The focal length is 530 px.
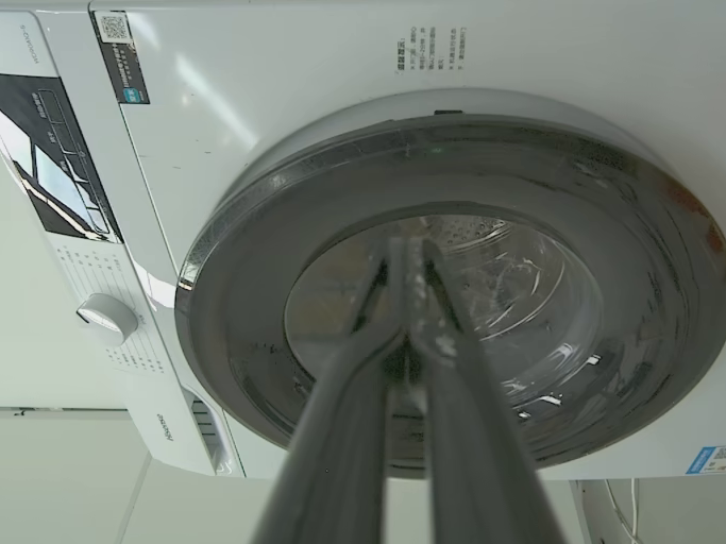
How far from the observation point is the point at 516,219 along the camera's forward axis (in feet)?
1.308

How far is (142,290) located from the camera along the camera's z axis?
540 millimetres

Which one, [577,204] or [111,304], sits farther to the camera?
[111,304]

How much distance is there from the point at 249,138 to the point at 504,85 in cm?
19.3

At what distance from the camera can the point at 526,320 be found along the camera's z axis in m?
0.588

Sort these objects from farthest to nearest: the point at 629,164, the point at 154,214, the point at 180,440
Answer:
the point at 180,440 > the point at 154,214 > the point at 629,164

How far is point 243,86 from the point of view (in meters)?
0.369

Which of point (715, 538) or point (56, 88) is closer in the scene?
point (56, 88)

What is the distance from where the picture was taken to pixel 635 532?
125.1 cm

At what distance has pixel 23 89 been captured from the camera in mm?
406

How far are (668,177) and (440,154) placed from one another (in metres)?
0.159

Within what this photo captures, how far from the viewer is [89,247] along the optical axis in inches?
20.36

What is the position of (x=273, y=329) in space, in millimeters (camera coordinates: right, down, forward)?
(-83, 52, 501)

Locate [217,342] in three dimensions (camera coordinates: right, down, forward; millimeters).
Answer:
(-130, 62, 485)

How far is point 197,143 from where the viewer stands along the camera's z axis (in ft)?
1.321

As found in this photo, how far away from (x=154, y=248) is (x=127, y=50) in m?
0.185

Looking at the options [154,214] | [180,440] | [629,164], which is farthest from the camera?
[180,440]

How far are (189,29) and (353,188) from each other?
15.3cm

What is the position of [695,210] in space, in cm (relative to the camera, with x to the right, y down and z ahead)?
(24.1, -4.4, 35.8)

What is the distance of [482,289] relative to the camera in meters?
0.552

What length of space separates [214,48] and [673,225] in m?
0.354

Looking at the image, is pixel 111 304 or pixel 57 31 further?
pixel 111 304

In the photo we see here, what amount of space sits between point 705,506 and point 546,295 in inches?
27.72
